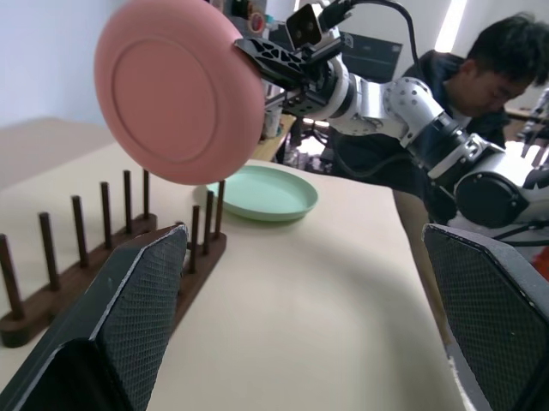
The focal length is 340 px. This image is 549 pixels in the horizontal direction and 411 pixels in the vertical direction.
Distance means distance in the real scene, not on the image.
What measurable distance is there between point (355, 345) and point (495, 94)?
2.895 ft

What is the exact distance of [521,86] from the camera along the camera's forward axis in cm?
87.4

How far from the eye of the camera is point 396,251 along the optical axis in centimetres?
49.4

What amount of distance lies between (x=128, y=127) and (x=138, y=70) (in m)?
0.061

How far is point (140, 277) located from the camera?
7.0 cm

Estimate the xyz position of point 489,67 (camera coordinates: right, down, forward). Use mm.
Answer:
(568, -371, 885)

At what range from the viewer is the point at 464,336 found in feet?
0.263

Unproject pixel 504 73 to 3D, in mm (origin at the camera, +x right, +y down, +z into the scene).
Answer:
(601, -350, 874)

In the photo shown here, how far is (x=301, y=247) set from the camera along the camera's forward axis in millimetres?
462

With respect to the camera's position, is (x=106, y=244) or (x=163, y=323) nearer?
(x=163, y=323)

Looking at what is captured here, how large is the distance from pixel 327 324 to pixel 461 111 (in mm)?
837

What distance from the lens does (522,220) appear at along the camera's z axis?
33.2 cm

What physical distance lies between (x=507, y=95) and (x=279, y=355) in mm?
958

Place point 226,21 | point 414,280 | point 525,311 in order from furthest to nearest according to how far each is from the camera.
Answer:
point 414,280 > point 226,21 > point 525,311

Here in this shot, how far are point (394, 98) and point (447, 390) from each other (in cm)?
30.2

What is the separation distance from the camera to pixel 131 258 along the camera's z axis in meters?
0.071

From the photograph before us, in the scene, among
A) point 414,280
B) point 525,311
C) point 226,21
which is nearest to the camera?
point 525,311

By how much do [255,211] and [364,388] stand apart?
0.901ft

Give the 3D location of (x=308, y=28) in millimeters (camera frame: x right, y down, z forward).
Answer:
(35, -187, 352)

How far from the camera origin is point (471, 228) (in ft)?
1.213

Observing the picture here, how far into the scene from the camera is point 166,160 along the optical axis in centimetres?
35.6

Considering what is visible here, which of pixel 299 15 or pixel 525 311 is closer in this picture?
pixel 525 311

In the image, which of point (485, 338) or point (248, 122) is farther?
point (248, 122)
